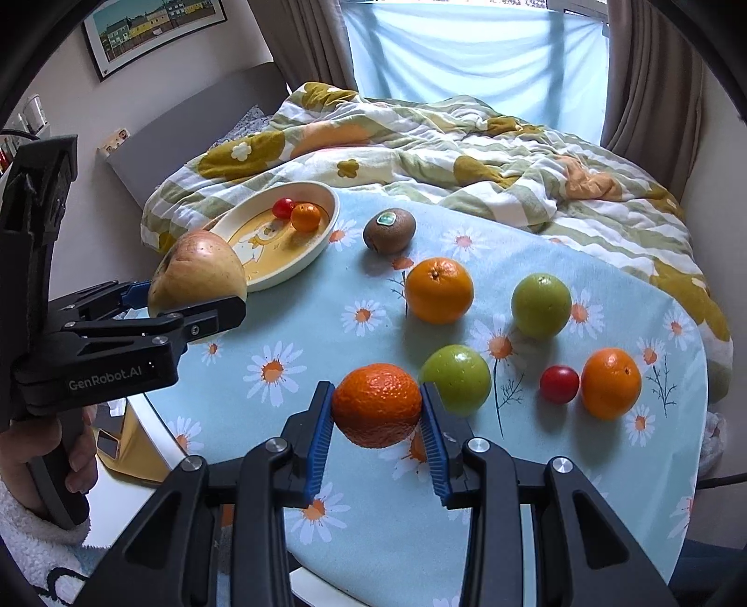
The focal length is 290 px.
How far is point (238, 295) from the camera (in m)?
0.158
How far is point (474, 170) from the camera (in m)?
0.622
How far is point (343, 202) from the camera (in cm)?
38.3
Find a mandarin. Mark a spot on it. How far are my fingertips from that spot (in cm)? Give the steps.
Where the fingertips would meet: at (376, 397), depth ≈ 12.9 cm
Mandarin: at (376, 405), depth ≈ 10.2 cm
Forward = object depth - fingertip depth = 10.2 - 12.9 = -2.7 cm
Right of the fingertips ≈ 0.0 cm
Down from the fingertips ≈ -0.5 cm
Total distance = sqrt(forward^2 + right^2 + down^2) = sqrt((-2.7)^2 + 0.0^2 + (-0.5)^2) = 2.7 cm
